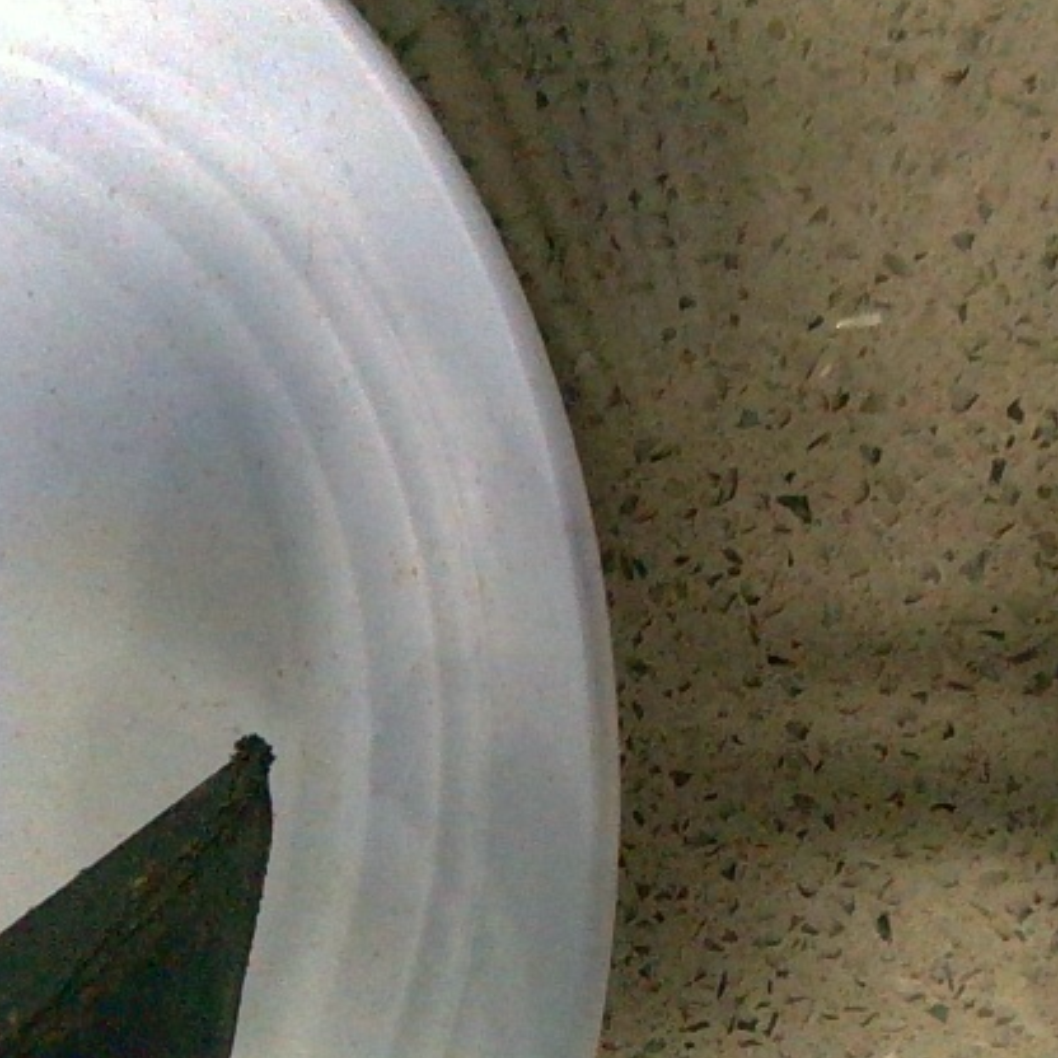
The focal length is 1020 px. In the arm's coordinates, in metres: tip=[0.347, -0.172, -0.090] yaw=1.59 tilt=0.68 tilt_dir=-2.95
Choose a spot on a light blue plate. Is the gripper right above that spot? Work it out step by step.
Light blue plate: at (115, 448)
Spot straight below the gripper: (679, 781)
Gap right in the image ≈ -0.063 m
Gap up in the image ≈ 0.036 m
Image right, in the arm's axes = (cos(yaw), sin(yaw)) = (cos(1.59), sin(1.59)) = (-0.019, 1.000)
Image up, in the arm's axes = (-sin(yaw), cos(yaw)) = (-1.000, -0.019)
Move = gap right × image right + gap up × image up = -0.063 × (-0.019, 1.000) + 0.036 × (-1.000, -0.019) = (-0.035, -0.064) m
Goal = tip + move = (0.347, -0.172) + (-0.035, -0.064) = (0.312, -0.236) m
Distance to move = √((-0.035)² + (-0.064)²) = 0.073 m
Lined up (within 0.02 m)? 0.073 ≥ 0.02, so no
